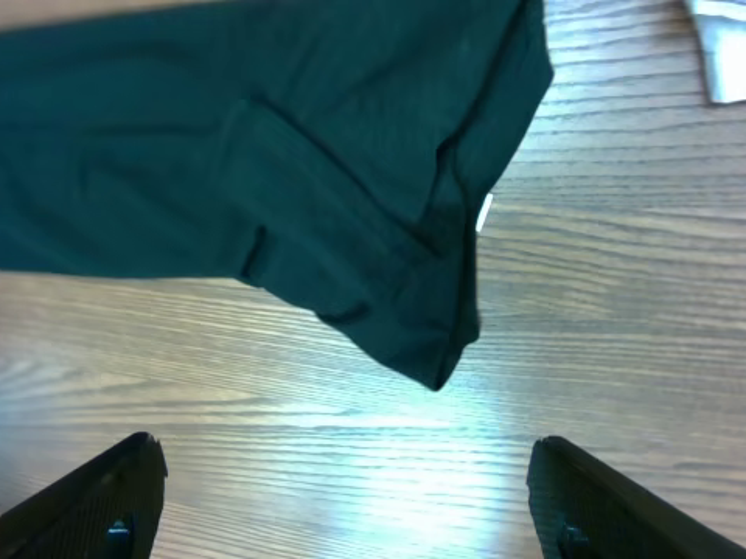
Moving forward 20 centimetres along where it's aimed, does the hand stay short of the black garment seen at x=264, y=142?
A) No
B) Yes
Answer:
B) Yes
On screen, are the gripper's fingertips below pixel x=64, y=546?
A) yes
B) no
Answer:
B) no
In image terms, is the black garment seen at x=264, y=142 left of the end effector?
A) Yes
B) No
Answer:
A) Yes
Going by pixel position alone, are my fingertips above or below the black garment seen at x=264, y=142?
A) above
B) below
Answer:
B) below
